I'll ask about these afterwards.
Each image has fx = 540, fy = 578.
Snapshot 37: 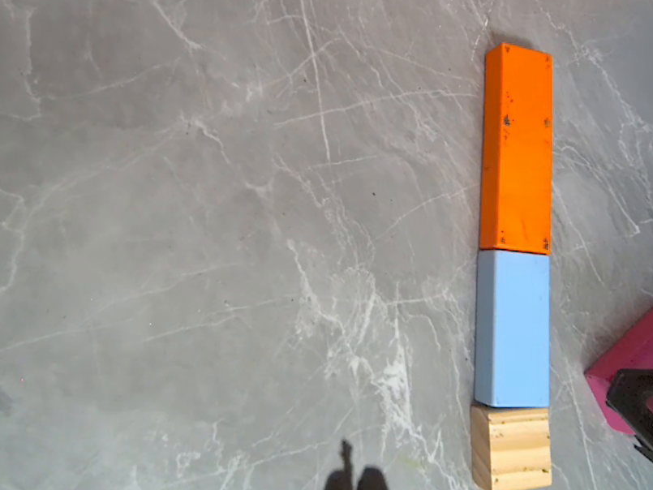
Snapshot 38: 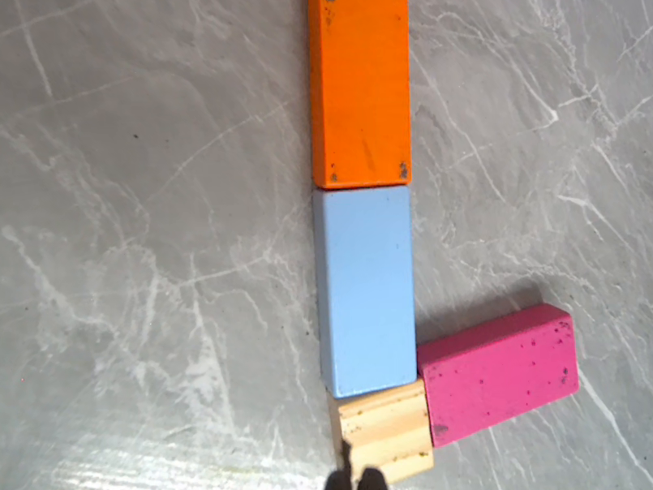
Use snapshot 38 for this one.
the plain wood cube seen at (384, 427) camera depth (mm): 180
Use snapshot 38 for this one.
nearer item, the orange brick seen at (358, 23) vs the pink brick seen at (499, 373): orange brick
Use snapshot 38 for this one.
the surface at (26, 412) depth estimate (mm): 164
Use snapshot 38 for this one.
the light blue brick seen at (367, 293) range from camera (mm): 171
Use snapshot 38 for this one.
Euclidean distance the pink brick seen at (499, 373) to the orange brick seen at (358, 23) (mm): 119
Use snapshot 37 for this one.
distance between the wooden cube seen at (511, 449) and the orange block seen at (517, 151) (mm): 118
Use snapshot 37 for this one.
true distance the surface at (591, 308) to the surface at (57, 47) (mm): 252
